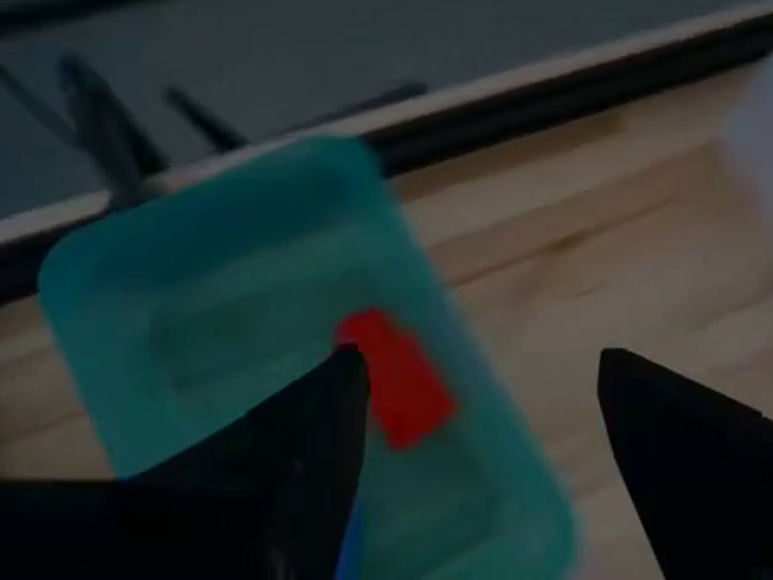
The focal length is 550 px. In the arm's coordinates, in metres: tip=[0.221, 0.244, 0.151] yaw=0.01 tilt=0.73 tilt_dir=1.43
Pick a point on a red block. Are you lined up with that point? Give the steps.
Red block: pixel (392, 375)
Where the gripper would land if lowered vertically: (424, 443)
Error right in the image ≈ -0.017 m
Error up in the image ≈ 0.024 m
Image right, in the arm's axes = (cos(yaw), sin(yaw)) = (cos(0.01), sin(0.01)) = (1.000, 0.010)
Image up, in the arm's axes = (-sin(yaw), cos(yaw)) = (-0.010, 1.000)
Move = error right * image right + error up * image up = -0.017 * (1.000, 0.010) + 0.024 * (-0.010, 1.000) = (-0.017, 0.024) m
Target = tip + move = (0.221, 0.244) + (-0.017, 0.024) = (0.204, 0.268) m
Length of the move = sqrt((-0.017)^2 + 0.024^2) = 0.029 m
Lined up (within 0.02 m)? 0.029 >= 0.02, so no
